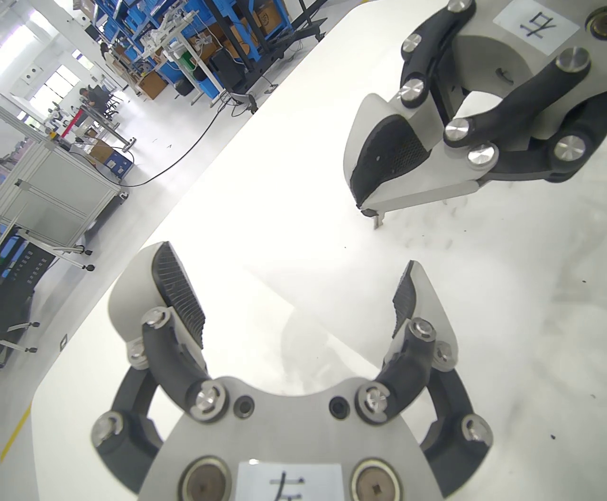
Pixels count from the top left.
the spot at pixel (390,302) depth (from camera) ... 6.9 inches
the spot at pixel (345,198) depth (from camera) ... 9.4 inches
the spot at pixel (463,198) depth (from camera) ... 7.2 inches
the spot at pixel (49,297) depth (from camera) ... 97.5 inches
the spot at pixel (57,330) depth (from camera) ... 80.4 inches
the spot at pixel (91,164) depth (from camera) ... 96.1 inches
